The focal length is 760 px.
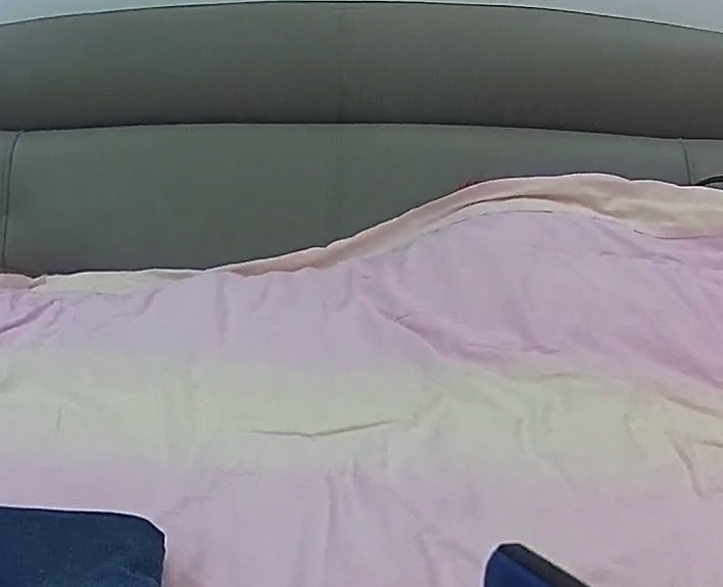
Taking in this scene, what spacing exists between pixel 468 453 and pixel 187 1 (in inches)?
44.07

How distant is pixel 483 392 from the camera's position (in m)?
0.794

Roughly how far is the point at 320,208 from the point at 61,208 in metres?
0.464

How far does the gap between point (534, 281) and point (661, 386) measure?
8.98 inches

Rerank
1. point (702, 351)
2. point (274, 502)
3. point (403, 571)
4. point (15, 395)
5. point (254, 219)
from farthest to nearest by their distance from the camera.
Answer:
point (254, 219) > point (702, 351) > point (15, 395) > point (274, 502) > point (403, 571)

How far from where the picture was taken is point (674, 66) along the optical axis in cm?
131.0

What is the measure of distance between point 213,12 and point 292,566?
1126mm

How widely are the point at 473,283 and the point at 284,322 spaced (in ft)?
0.817

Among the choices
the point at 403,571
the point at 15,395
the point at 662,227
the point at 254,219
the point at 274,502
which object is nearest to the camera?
the point at 403,571

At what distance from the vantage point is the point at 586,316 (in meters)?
0.926

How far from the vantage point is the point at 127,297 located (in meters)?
1.029

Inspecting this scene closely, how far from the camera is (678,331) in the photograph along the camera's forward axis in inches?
36.15

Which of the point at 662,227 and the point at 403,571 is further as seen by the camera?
the point at 662,227

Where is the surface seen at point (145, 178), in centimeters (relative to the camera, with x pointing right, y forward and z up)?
(-37.3, 130.0, 20.7)

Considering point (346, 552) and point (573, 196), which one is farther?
point (573, 196)

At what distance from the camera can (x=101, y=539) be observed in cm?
48.6

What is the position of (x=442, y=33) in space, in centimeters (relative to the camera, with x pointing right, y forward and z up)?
(15.3, 131.3, 46.4)

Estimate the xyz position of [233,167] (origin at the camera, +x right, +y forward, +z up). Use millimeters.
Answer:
(-217, 1301, 218)

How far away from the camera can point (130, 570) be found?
0.462 meters

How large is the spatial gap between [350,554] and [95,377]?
396 mm

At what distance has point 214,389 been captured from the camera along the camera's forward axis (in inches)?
30.95

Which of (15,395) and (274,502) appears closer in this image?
(274,502)

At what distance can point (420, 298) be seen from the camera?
983 millimetres
